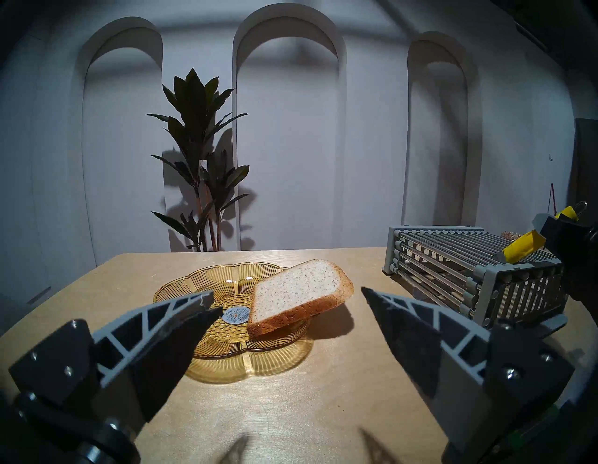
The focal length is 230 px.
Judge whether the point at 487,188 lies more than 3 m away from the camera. Nope.
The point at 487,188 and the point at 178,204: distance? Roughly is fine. 2.5 m.
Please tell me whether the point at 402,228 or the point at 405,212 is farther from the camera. The point at 405,212.
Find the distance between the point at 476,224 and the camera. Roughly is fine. 1.8 m.
